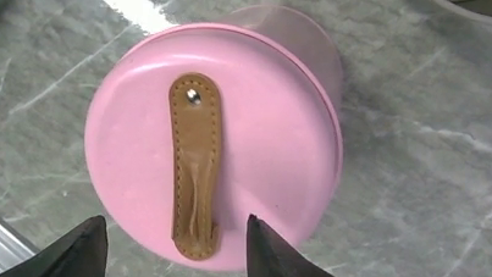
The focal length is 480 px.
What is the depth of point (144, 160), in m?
0.200
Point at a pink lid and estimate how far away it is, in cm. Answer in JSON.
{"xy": [281, 131], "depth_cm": 17.7}
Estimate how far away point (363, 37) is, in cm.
30.6
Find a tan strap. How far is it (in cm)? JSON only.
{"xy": [194, 97], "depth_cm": 18.0}
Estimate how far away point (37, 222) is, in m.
0.450
